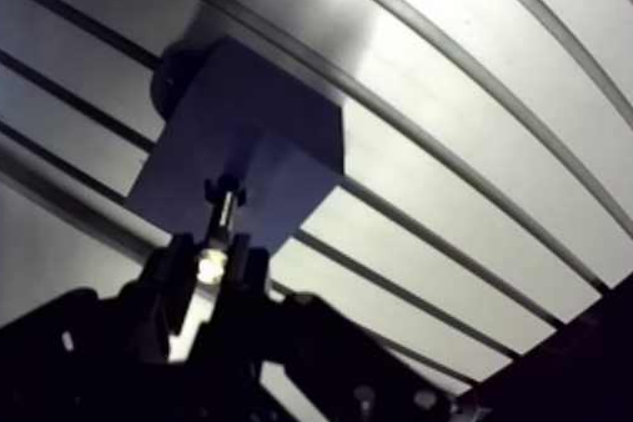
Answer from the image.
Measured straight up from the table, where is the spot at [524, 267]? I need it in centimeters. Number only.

0.0

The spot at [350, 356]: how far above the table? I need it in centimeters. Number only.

17.2

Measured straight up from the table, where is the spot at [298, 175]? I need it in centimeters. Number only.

7.1

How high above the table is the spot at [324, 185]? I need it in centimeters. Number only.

7.0

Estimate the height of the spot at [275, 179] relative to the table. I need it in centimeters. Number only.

7.1

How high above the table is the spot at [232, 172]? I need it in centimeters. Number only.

7.1

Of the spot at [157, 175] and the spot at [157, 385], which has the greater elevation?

spot at [157, 385]

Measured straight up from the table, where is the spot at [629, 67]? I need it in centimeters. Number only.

0.0

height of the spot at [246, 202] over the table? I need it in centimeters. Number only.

7.1

